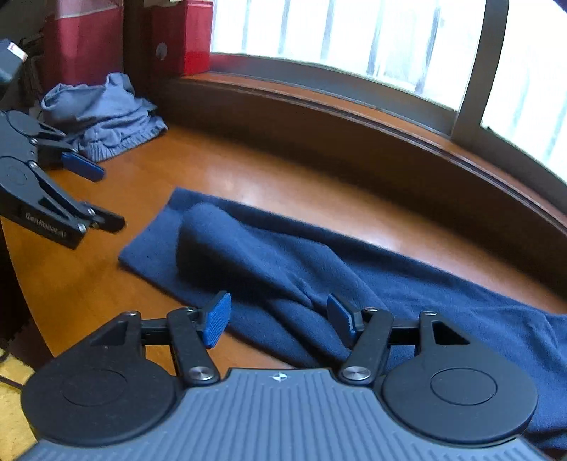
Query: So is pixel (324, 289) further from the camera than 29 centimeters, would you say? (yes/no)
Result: no
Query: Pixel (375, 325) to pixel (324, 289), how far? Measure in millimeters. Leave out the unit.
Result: 135
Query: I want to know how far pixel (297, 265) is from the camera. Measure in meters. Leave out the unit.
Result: 0.236
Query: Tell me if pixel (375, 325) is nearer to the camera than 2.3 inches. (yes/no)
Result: no
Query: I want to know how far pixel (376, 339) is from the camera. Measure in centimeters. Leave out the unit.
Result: 7.7
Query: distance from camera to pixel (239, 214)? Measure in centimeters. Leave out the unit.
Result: 26.9
